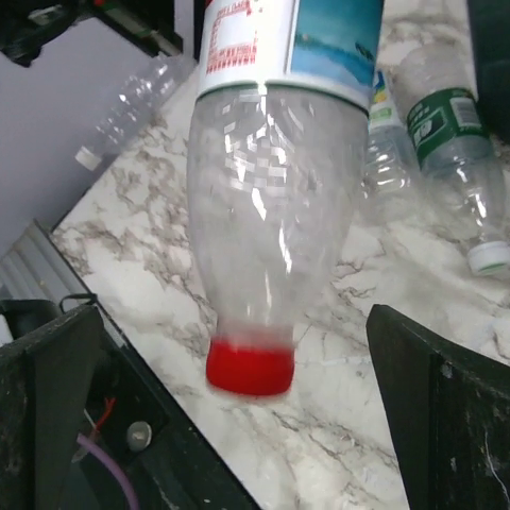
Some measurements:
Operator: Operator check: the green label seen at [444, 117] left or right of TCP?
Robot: right
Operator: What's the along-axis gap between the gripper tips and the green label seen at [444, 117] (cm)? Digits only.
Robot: 26.8
